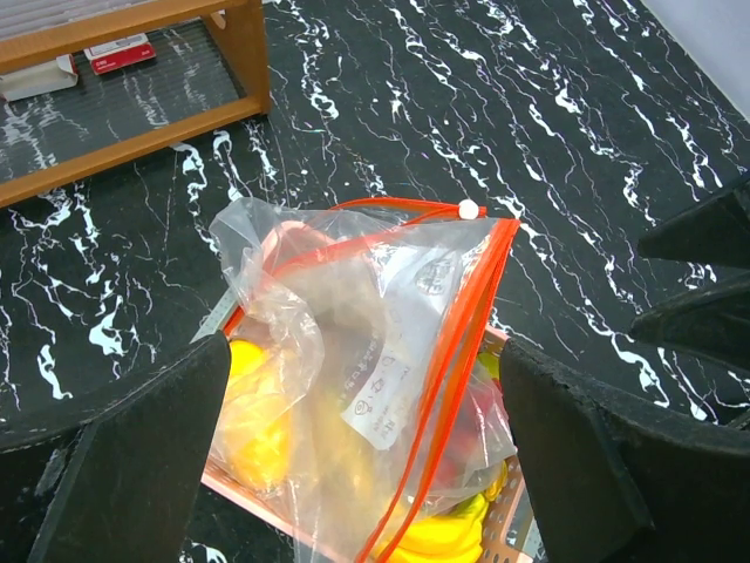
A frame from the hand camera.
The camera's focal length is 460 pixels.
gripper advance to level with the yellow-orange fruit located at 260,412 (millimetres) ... 68
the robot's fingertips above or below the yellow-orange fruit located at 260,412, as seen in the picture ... above
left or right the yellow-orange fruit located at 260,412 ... left
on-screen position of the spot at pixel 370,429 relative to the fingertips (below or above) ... below
